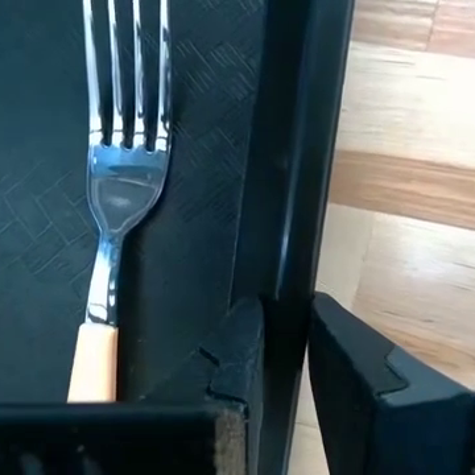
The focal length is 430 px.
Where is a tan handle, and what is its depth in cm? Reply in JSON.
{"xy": [94, 364], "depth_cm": 12.3}
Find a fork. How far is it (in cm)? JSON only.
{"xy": [126, 156], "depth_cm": 12.5}
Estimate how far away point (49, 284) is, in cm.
13.3
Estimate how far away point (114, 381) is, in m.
0.126
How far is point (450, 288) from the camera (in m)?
0.112
